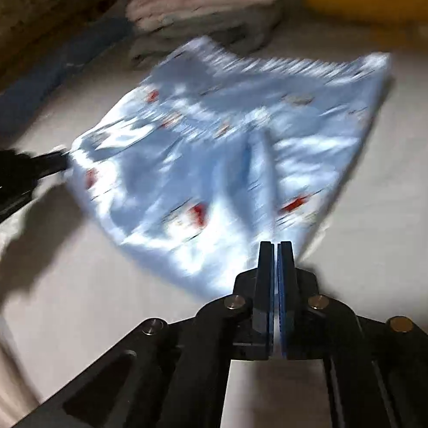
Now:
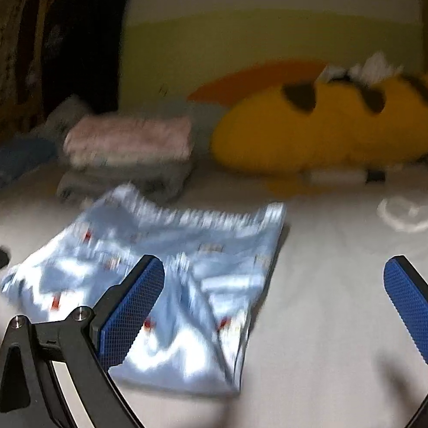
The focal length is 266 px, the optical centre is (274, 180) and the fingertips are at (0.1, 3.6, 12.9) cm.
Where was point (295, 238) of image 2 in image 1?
[401, 94]
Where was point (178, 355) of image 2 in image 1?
[220, 249]
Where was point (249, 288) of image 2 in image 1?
[339, 153]
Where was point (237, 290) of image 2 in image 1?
[323, 155]
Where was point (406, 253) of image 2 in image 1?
out of view
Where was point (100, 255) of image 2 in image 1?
[161, 114]
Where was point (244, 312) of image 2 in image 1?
[327, 188]
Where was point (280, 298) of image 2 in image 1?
[377, 172]
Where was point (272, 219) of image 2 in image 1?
[375, 68]
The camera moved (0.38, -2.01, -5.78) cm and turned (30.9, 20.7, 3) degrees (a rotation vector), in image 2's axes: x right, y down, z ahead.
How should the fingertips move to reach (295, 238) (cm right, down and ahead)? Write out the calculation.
In image 1: (401, 94)
Lens distortion: too large to triangulate
Depth ≈ 34.3 cm
Right of the camera ≈ 2.8 cm
Down from the camera ≈ 7.6 cm
Offset = (right, down, depth) - fingertips = (2.8, 7.6, 34.3) - (0.1, 3.6, 12.9) = (2.7, 4.0, 21.4) cm
Between the fingers? no
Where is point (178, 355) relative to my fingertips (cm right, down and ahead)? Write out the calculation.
In image 1: (220, 249)
Lens distortion: too large to triangulate
Depth ≈ 15.2 cm
Right of the camera ≈ -6.9 cm
Down from the camera ≈ 12.7 cm
Offset = (right, down, depth) - fingertips = (-6.9, 12.7, 15.2) - (0.1, 3.6, 12.9) = (-7.0, 9.1, 2.3) cm
Between the fingers? no
